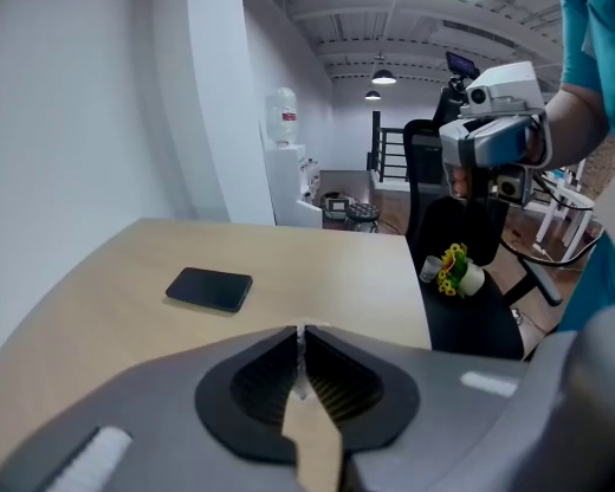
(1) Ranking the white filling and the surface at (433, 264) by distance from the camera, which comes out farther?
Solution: not visible
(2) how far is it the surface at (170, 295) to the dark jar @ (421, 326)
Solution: can't see any dark jar
(3) Locate the black phone and estimate the distance from the camera (inches).
Solution: (209, 289), 10.9 inches
